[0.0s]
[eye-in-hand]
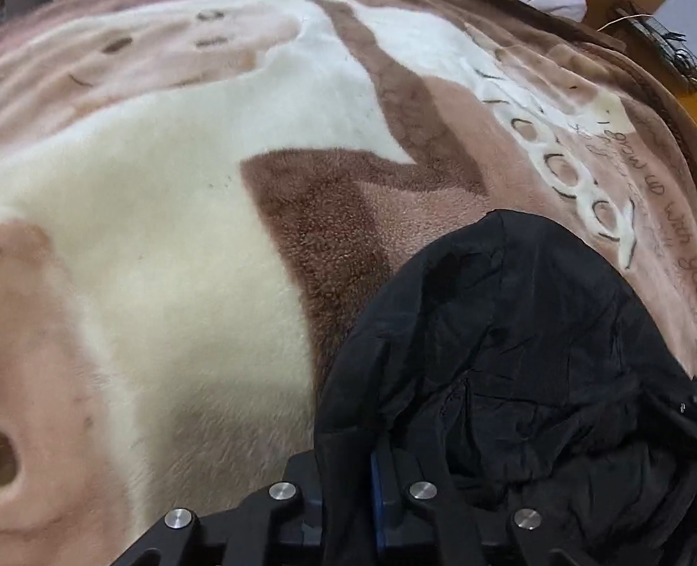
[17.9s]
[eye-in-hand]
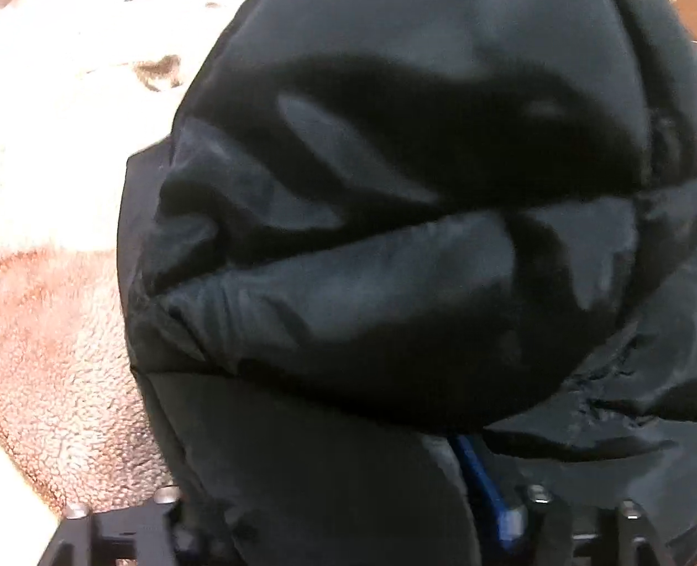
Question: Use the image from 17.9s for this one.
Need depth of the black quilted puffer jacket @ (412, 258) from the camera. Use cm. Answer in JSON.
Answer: {"answer_cm": 6.9}

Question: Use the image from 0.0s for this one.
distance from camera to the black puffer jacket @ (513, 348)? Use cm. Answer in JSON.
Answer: {"answer_cm": 15.3}

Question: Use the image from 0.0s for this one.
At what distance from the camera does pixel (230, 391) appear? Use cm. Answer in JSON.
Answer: {"answer_cm": 15.1}

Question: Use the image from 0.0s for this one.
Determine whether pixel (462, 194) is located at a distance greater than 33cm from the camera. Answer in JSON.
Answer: {"answer": false}

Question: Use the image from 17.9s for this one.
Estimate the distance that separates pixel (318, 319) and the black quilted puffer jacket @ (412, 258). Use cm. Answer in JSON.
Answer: {"answer_cm": 2.3}

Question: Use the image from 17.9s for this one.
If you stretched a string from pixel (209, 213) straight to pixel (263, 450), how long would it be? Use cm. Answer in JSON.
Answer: {"answer_cm": 5.8}

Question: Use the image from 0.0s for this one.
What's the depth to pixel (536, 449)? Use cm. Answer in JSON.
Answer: {"answer_cm": 14.0}

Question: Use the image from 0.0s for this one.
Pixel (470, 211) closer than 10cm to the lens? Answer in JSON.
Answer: {"answer": false}

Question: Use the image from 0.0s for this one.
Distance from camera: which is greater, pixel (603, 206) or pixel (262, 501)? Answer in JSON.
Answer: {"answer": "pixel (603, 206)"}

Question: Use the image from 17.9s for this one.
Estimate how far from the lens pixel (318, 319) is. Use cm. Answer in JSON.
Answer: {"answer_cm": 7.1}

